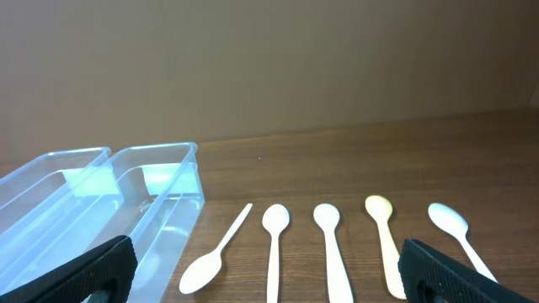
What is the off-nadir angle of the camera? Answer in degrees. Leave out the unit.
62
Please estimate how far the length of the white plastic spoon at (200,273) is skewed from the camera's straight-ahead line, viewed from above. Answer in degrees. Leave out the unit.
45
